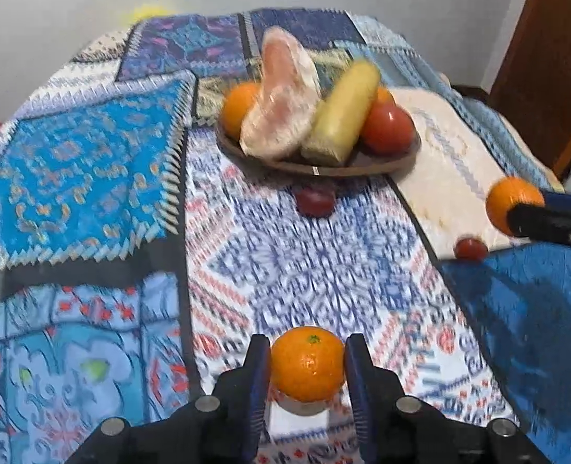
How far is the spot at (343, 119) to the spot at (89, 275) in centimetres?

21.3 cm

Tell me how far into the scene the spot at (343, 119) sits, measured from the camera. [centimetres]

23.1 cm

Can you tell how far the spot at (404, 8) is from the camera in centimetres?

127.4 cm

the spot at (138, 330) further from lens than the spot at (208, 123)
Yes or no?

No

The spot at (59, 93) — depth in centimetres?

34.3 cm

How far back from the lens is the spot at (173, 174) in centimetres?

24.6 cm

